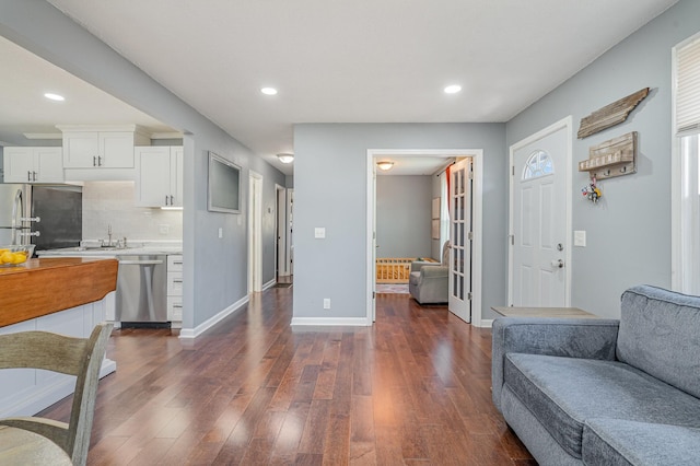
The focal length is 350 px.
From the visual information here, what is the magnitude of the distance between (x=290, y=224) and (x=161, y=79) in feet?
17.3

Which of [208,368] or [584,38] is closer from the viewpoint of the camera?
[584,38]

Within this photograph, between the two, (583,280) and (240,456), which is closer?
(240,456)

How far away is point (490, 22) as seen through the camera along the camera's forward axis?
2150 millimetres

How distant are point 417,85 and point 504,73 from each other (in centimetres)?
71

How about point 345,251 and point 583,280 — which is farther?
point 345,251

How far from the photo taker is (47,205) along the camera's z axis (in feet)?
14.4

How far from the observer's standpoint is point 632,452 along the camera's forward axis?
1.07m

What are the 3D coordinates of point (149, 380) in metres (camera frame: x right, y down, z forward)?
(-1.56, 1.14, 2.71)

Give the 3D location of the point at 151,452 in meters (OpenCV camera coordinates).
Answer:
(-1.04, 1.15, 1.82)

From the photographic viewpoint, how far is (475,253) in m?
4.20

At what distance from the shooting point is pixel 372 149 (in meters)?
4.18

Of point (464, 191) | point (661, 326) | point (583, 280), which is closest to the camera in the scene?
point (661, 326)

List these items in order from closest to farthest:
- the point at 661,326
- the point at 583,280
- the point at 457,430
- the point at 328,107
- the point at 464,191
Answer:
the point at 661,326, the point at 457,430, the point at 583,280, the point at 328,107, the point at 464,191

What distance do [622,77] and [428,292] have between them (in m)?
3.61

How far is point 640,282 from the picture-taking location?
2.18m

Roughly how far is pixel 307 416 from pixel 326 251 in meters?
2.21

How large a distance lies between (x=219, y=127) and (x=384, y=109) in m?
2.12

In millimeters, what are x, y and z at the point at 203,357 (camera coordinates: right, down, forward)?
(-1338, 1138, 3195)

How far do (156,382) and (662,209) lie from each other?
11.8 ft

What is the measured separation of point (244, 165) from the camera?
5363 mm

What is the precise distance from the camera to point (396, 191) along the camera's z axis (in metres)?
8.33

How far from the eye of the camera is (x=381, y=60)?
2641mm
